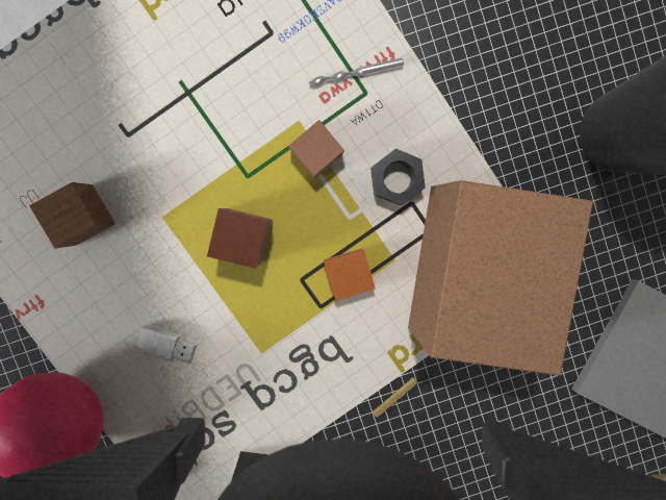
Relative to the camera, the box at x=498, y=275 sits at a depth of 28 cm.
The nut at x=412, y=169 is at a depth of 34 cm.
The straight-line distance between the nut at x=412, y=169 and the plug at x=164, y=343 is 20 cm.
